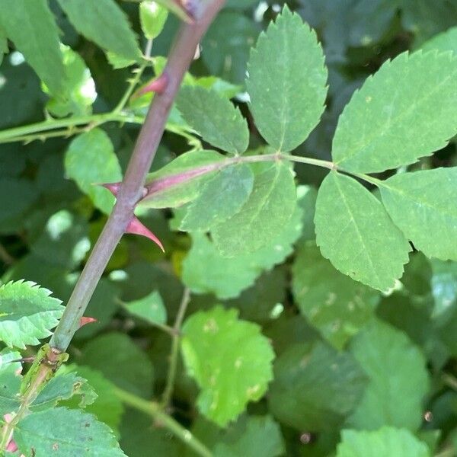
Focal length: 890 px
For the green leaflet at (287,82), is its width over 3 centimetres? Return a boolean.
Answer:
False
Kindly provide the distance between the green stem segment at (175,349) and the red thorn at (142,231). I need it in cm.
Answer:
11.0 centimetres
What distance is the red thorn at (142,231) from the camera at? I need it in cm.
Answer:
15.1 centimetres
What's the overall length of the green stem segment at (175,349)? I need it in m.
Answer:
0.035 metres
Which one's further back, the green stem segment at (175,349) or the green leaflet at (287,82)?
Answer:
The green stem segment
